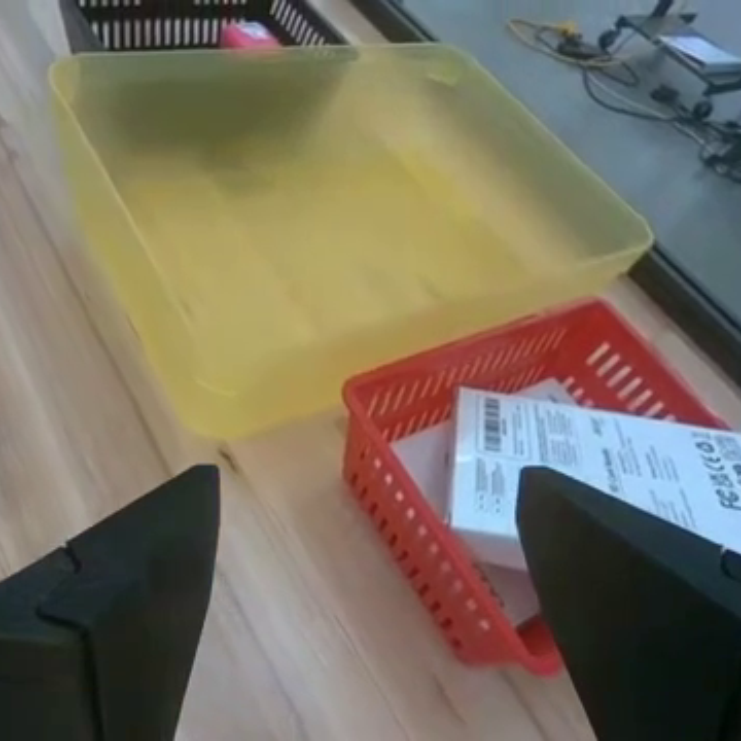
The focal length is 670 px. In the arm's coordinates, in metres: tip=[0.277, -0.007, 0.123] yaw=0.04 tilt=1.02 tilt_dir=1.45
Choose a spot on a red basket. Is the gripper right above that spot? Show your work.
Red basket: at (441, 546)
Going straight down, the gripper lands at: (224, 683)
Error right in the image: about 0.060 m
Error up in the image: about 0.036 m
Image right, in the arm's axes = (cos(yaw), sin(yaw)) = (cos(0.04), sin(0.04)) = (0.999, 0.040)
Image up, in the arm's axes = (-sin(yaw), cos(yaw)) = (-0.040, 0.999)
Move = error right * image right + error up * image up = 0.060 * (0.999, 0.040) + 0.036 * (-0.040, 0.999) = (0.059, 0.038) m
Target = tip + move = (0.277, -0.007) + (0.059, 0.038) = (0.336, 0.031) m
Length of the move = sqrt(0.059^2 + 0.038^2) = 0.070 m
Lined up (within 0.02 m)? 0.070 >= 0.02, so no
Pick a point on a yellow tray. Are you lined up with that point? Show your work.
Yellow tray: at (328, 227)
Going straight down, the gripper lands at: (224, 683)
Error right in the image: about 0.041 m
Error up in the image: about 0.245 m
Image right, in the arm's axes = (cos(yaw), sin(yaw)) = (cos(0.04), sin(0.04)) = (0.999, 0.040)
Image up, in the arm's axes = (-sin(yaw), cos(yaw)) = (-0.040, 0.999)
Move = error right * image right + error up * image up = 0.041 * (0.999, 0.040) + 0.245 * (-0.040, 0.999) = (0.031, 0.246) m
Target = tip + move = (0.277, -0.007) + (0.031, 0.246) = (0.308, 0.239) m
Length of the move = sqrt(0.031^2 + 0.246^2) = 0.248 m
Lined up (within 0.02 m)? 0.248 >= 0.02, so no
